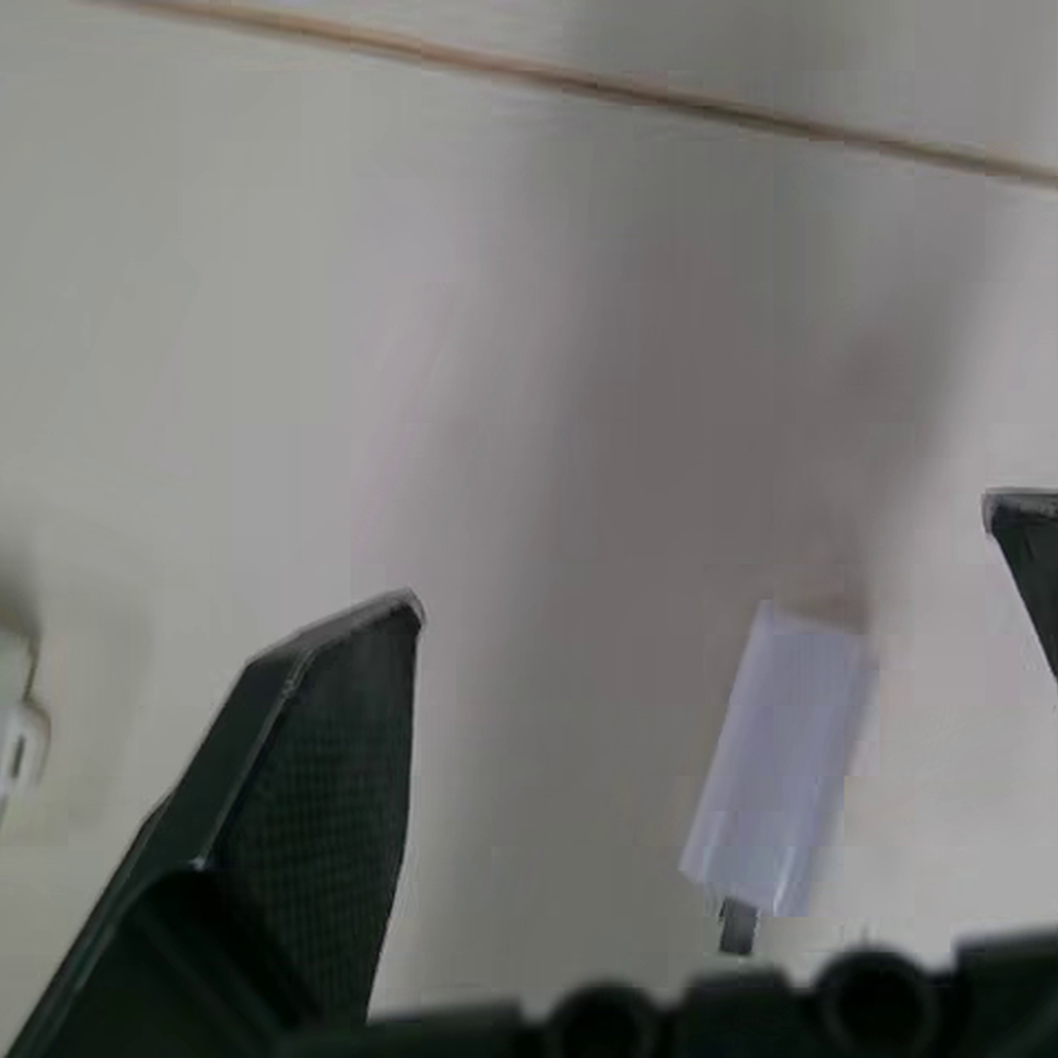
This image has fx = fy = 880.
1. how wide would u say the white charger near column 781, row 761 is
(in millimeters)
23 mm or so.
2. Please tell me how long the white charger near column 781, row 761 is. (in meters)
Maybe 0.062 m.
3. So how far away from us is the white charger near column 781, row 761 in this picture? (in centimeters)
Roughly 14.9 cm from the viewpoint.
